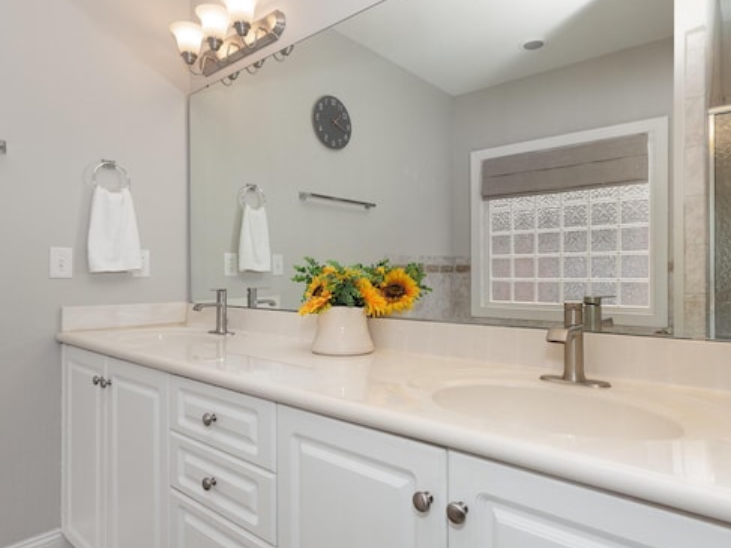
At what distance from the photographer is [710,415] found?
804mm

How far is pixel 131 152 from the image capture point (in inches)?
77.3

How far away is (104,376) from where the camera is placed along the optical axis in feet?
4.97

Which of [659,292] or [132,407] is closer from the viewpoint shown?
[659,292]

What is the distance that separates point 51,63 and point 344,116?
3.51 feet

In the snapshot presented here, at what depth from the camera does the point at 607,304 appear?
1.11 meters

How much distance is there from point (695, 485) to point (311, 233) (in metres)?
1.42

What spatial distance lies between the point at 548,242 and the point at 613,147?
0.25 m

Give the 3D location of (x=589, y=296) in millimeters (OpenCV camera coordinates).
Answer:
(510, 51, 1135)

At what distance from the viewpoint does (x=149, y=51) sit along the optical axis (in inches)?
79.7

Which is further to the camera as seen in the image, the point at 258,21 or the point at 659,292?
the point at 258,21

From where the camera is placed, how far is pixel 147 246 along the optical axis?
2014 millimetres

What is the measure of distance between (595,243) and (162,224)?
1.66m

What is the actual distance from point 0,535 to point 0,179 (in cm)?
119

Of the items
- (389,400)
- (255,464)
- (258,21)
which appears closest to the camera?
(389,400)

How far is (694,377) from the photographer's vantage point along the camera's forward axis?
97cm

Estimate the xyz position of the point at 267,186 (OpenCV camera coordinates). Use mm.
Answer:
(-382, -340, 1930)

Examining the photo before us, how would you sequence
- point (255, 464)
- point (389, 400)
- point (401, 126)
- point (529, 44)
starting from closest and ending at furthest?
1. point (389, 400)
2. point (255, 464)
3. point (529, 44)
4. point (401, 126)

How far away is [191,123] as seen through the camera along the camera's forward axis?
2.15 metres

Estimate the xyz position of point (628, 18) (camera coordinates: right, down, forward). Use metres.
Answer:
(0.57, -0.56, 1.09)

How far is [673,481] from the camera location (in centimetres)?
54

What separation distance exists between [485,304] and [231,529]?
802mm

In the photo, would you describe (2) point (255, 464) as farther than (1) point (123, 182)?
No
